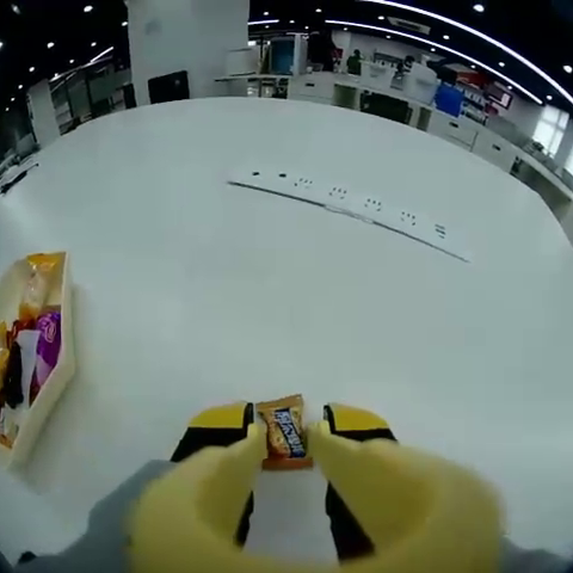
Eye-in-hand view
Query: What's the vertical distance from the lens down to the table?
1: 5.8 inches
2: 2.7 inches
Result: 1
